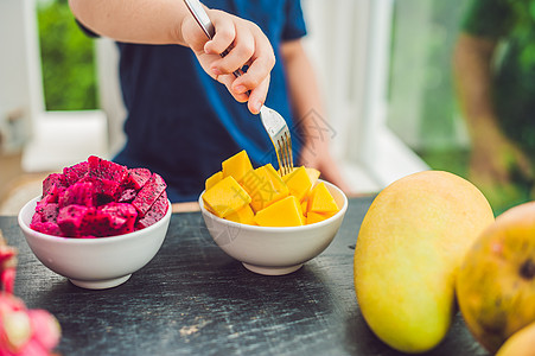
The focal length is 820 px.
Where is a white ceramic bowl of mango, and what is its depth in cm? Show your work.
Pixel: (275, 240)
Edge pixels: (217, 245), (337, 231)
Apparent span = sqrt((337 - 217)**2 + (245 - 231)**2) = 121 px
Physical span ~ 9.7 cm
Distance from the camera = focal length * physical span / apparent span = 820 * 9.7 / 121 = 65.7 cm
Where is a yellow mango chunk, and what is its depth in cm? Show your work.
Pixel: (225, 197)
Edge pixels: (204, 202), (246, 192)
Apparent span = sqrt((246 - 204)**2 + (202 - 192)**2) = 43 px
Physical span ~ 3.4 cm
Distance from the camera = focal length * physical span / apparent span = 820 * 3.4 / 43 = 64.8 cm
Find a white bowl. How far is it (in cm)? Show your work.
Pixel: (95, 252)
Edge pixels: (30, 247), (154, 254)
Apparent span = sqrt((154 - 30)**2 + (254 - 247)**2) = 124 px
Physical span ~ 9.5 cm
Distance from the camera = focal length * physical span / apparent span = 820 * 9.5 / 124 = 62.8 cm
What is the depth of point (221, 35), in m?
0.686
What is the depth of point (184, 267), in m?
0.700
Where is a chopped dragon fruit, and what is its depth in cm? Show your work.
Pixel: (99, 201)
Edge pixels: (36, 208), (165, 192)
Apparent span = sqrt((165 - 36)**2 + (208 - 192)**2) = 130 px
Physical span ~ 10.0 cm
Distance from the camera = focal length * physical span / apparent span = 820 * 10.0 / 130 = 63.1 cm
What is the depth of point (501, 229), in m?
0.551
